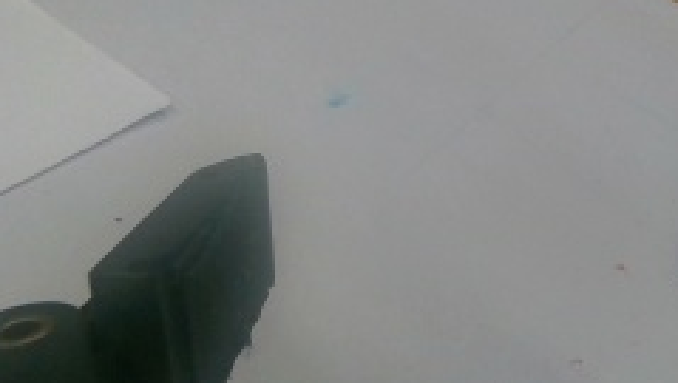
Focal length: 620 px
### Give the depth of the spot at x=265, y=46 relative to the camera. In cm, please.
It's 27.6 centimeters away.

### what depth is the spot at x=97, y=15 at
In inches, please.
About 10.7 inches from the camera.

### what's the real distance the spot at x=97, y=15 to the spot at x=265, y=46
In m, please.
It comes to 0.069 meters.

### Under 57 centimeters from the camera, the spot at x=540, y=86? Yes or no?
yes

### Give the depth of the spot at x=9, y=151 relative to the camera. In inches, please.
Depth: 8.4 inches.

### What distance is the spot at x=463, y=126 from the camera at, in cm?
Its depth is about 26.0 centimeters.

